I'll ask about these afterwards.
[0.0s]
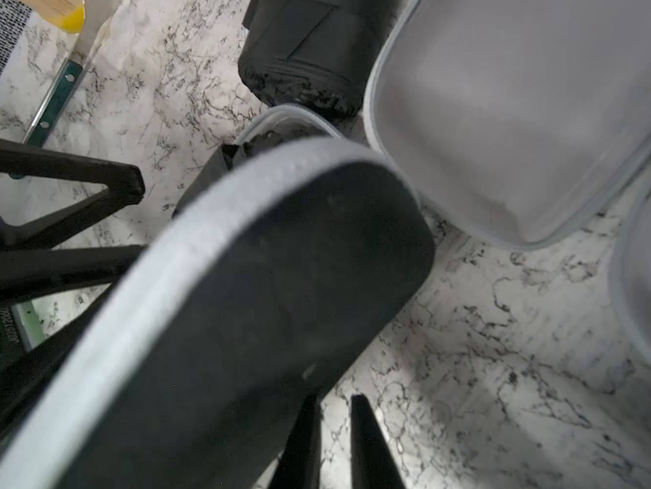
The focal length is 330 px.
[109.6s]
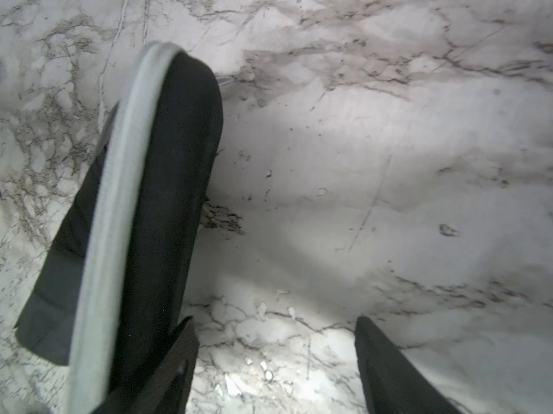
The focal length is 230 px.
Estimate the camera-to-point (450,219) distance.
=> 4.5 in
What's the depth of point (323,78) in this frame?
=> 5.7 in
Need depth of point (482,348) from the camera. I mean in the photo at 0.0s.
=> 4.9 in
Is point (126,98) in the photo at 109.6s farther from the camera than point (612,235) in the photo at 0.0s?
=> no
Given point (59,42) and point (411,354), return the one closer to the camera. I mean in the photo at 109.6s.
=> point (411,354)
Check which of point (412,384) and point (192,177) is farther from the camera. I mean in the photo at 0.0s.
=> point (192,177)
